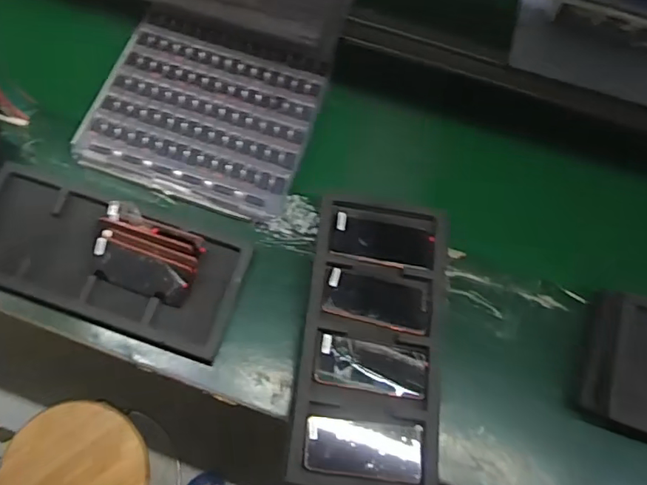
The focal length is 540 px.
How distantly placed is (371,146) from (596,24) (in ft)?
1.706

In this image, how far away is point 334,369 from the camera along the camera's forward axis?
34.30 inches

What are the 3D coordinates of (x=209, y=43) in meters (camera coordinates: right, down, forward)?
(-0.240, -0.413, 1.111)

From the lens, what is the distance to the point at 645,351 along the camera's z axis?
967 mm

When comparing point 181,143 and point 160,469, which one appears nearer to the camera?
point 181,143

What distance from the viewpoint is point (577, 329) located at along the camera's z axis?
1007 mm

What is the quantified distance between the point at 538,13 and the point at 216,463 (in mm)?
1416

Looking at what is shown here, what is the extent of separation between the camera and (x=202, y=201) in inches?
38.07

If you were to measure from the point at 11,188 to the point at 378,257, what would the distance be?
2.241 feet

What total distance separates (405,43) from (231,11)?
39.0 cm

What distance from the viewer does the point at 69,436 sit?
1067mm

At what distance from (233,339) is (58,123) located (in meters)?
0.859

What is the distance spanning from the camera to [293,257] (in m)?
0.985

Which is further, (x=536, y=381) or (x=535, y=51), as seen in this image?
(x=535, y=51)

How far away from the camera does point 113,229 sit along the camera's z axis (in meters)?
0.874

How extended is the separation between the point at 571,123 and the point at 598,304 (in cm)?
63.8

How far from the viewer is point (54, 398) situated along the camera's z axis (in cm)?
153.5

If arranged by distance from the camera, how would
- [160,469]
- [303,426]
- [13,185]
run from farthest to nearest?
[160,469]
[13,185]
[303,426]

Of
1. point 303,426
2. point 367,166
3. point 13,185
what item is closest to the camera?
point 303,426

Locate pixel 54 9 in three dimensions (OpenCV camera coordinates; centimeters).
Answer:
(-65.8, -57.1, 125.1)

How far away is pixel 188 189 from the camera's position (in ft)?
3.171

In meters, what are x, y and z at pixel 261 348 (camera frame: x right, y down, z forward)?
(-0.113, 0.188, 0.948)

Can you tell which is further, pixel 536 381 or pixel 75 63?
pixel 75 63
